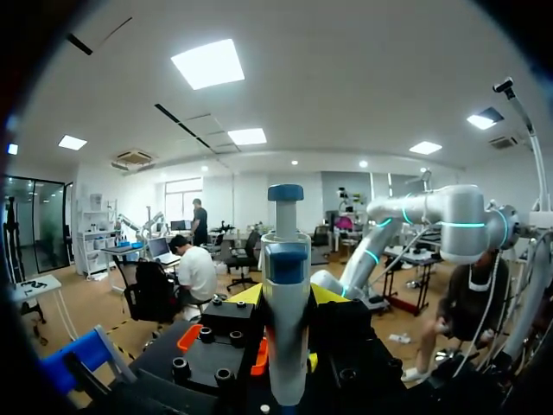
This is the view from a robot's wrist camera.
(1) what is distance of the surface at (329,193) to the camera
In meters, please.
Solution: 5.410 meters
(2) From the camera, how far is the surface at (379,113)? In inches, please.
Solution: 82.9 inches
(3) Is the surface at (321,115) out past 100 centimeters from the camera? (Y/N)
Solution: Y
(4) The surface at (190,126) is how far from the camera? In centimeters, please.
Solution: 232.9 centimeters
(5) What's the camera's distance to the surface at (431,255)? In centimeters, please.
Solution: 159.4 centimeters
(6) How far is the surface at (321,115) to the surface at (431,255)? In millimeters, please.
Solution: 2372 millimeters
